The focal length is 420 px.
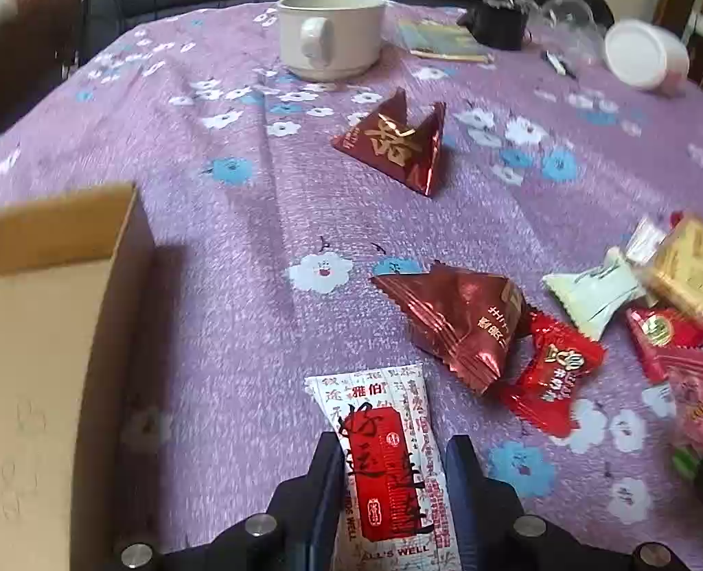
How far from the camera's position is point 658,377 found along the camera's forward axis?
0.14 meters

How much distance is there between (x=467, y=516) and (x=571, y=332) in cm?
8.9

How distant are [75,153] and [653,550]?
347 millimetres

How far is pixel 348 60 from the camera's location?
0.953 ft

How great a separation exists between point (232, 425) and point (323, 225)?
0.10 meters

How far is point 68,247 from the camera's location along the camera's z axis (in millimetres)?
167

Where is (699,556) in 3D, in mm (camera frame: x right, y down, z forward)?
(126, 96, 91)

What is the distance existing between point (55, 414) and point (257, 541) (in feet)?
0.36

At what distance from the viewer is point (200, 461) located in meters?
0.12

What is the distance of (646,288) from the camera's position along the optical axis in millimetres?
154

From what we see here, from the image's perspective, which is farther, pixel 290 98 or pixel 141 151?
pixel 290 98

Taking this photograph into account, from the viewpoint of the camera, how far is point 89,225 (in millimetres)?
162

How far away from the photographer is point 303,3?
298mm

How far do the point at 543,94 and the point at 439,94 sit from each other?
0.12m

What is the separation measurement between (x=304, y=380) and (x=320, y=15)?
0.816 feet

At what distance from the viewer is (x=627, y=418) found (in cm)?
13.2

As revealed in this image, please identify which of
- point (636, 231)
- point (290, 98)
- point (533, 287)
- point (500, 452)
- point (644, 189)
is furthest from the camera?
point (290, 98)

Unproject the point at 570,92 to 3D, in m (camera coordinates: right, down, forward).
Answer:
(0.198, -0.189, 0.332)

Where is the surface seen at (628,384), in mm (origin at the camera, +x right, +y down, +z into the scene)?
(111, 38, 141)

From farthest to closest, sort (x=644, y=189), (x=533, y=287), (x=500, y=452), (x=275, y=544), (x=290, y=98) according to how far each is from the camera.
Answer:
(x=290, y=98) → (x=644, y=189) → (x=533, y=287) → (x=500, y=452) → (x=275, y=544)

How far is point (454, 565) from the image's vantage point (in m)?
0.10

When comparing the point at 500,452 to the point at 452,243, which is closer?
the point at 500,452

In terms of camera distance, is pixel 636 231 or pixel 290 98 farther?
pixel 290 98
